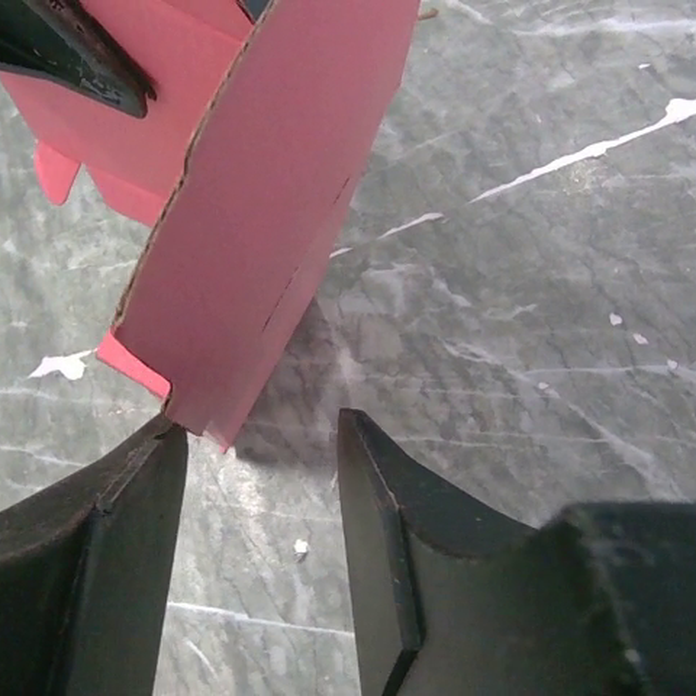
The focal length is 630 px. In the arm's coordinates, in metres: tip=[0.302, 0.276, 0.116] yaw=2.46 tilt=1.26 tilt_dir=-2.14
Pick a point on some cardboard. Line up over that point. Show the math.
Cardboard: at (232, 267)
Going straight down, the gripper lands at: (264, 424)
Gap right in the image: about 0.010 m (measured in the arm's xy plane; from this camera angle, the point appears left of the landing spot)
Gap up in the image: about 0.019 m
Image right, in the arm's axes = (cos(yaw), sin(yaw)) = (cos(2.46), sin(2.46)) = (-0.777, 0.630)
Image up, in the arm's axes = (-sin(yaw), cos(yaw)) = (-0.630, -0.777)
Move = gap right * image right + gap up * image up = 0.010 * (-0.777, 0.630) + 0.019 * (-0.630, -0.777) = (-0.020, -0.008) m
New position = tip + move = (0.302, 0.276) + (-0.020, -0.008) = (0.282, 0.268) m
Distance to move = sqrt((-0.020)^2 + (-0.008)^2) = 0.022 m
Already lined up (within 0.02 m)? 0.022 >= 0.02, so no
